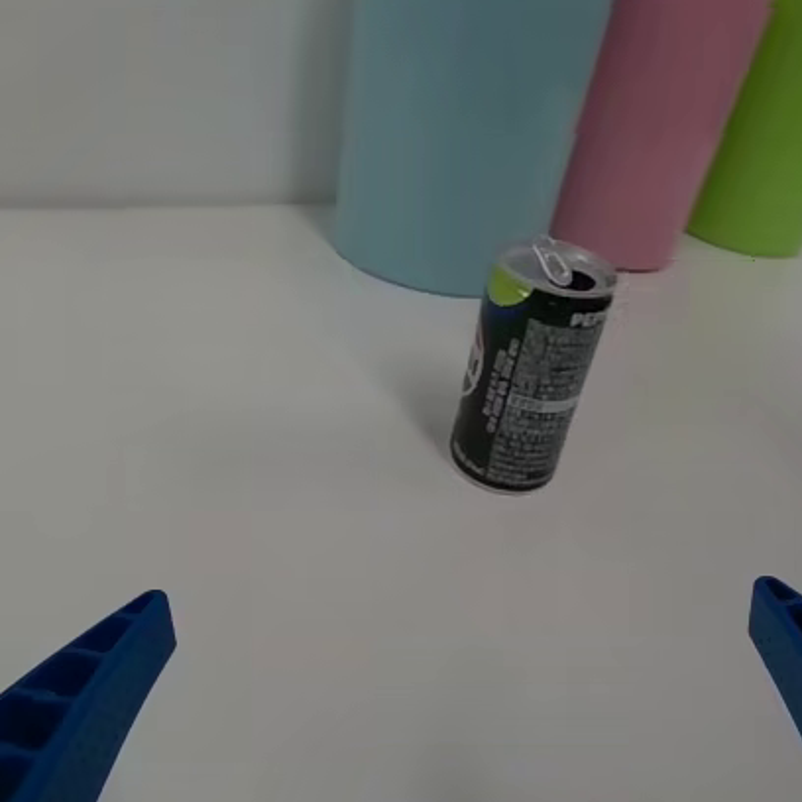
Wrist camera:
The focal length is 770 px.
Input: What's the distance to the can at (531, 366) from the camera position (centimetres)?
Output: approximately 31.4 centimetres
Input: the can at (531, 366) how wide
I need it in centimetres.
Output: approximately 4.9 centimetres
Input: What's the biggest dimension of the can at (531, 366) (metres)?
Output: approximately 0.112 metres
